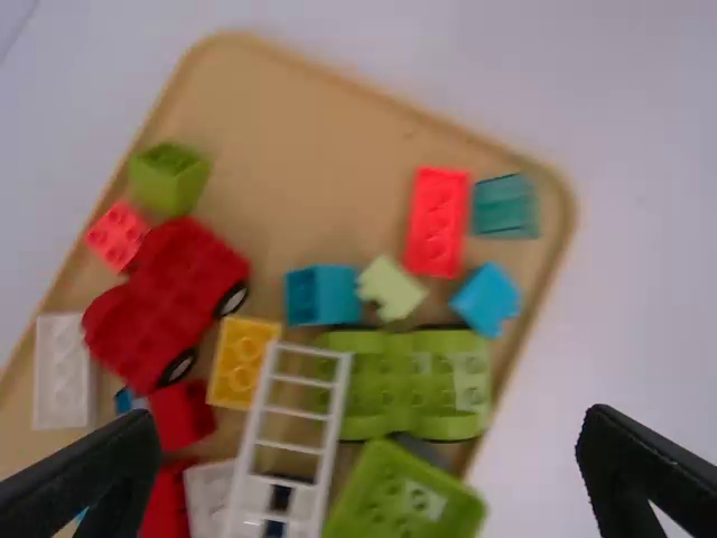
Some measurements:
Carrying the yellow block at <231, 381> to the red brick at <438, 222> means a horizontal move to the right in the frame.
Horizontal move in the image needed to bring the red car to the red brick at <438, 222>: right.
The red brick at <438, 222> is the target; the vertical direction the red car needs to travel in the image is up.
